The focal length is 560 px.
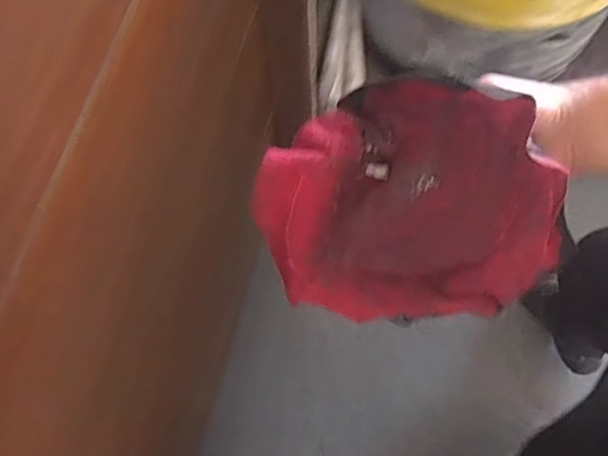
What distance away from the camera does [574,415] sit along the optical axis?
68.9 cm

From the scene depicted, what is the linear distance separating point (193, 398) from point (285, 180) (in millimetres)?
1024

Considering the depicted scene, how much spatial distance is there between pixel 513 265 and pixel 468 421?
1.025 metres

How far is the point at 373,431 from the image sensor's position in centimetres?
125.8

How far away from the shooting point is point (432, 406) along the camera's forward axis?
4.173ft

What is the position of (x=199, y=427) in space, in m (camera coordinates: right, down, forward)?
(-0.224, 0.427, 1.227)

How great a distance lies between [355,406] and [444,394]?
0.682 feet

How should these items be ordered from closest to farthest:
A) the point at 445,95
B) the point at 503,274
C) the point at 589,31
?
the point at 445,95
the point at 503,274
the point at 589,31

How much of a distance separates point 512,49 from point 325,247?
992 mm

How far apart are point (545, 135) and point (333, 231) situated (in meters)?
0.151

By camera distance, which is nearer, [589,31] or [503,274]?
[503,274]

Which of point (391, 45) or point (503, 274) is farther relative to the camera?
point (391, 45)

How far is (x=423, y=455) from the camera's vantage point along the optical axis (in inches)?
48.18

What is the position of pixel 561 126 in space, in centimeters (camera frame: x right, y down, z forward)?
(16.5, -6.5, 35.2)

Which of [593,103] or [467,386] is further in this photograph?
[467,386]

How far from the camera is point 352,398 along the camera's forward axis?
1.292 m

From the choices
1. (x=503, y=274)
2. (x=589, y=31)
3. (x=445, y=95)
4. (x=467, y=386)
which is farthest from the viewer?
(x=467, y=386)

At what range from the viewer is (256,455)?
1235mm

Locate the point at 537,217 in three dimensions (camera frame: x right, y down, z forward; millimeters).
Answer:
(136, -6, 322)

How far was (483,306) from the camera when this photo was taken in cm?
35.2

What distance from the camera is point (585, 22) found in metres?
1.094

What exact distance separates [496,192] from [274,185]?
0.130m

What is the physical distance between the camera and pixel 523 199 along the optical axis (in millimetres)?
321
